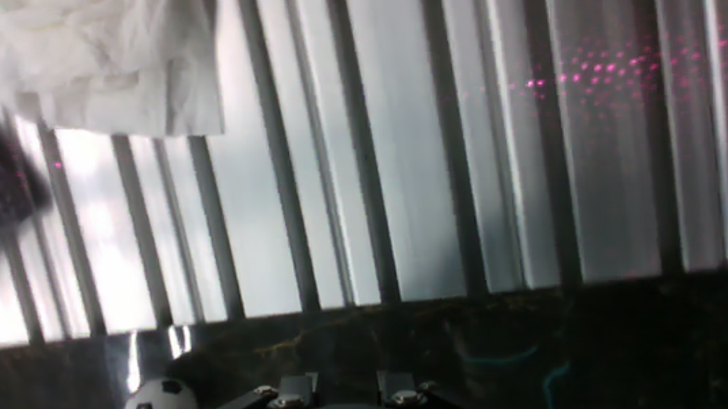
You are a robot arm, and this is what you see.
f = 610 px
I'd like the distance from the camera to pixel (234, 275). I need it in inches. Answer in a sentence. The camera is 11.8 inches from pixel (234, 275).
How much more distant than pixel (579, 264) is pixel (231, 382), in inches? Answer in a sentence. I'd say 1.9 inches.
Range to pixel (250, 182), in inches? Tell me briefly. 11.4 inches.
